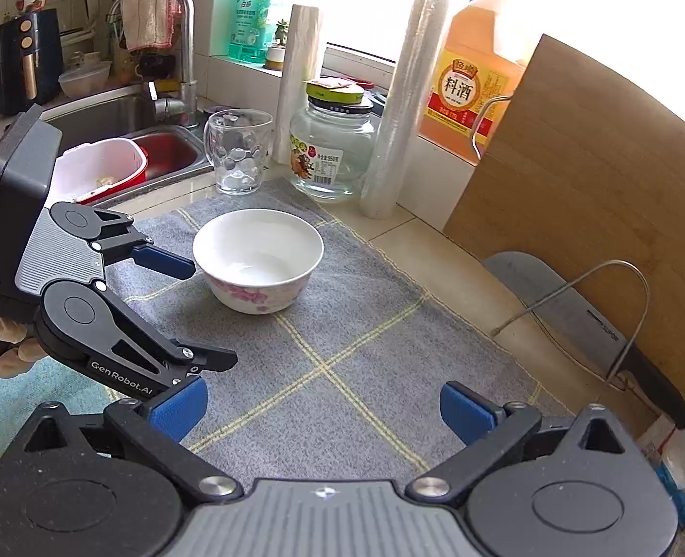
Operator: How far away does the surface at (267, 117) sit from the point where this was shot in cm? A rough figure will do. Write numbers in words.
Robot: forty-three centimetres
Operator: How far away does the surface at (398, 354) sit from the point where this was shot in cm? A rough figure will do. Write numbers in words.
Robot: thirty-two centimetres
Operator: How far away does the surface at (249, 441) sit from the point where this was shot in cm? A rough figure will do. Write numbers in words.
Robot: twenty-three centimetres
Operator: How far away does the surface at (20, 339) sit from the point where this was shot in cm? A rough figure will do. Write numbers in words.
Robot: thirteen centimetres
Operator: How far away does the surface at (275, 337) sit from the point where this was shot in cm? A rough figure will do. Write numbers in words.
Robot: thirty centimetres
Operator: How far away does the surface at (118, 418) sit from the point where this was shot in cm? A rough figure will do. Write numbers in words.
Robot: seven centimetres
